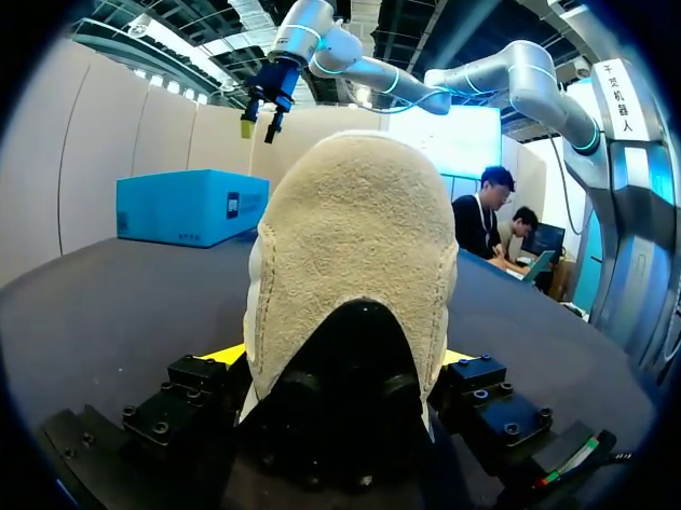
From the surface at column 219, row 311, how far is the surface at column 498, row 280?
18.0 inches
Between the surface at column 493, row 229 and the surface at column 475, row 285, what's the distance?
52.1 inches
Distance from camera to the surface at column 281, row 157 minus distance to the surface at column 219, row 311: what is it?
87.4 inches
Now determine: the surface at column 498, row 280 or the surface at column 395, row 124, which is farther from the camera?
The surface at column 395, row 124
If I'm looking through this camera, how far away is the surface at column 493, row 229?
52.2 inches
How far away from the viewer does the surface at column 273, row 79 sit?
13.3 inches
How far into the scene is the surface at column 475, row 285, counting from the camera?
13.0 inches
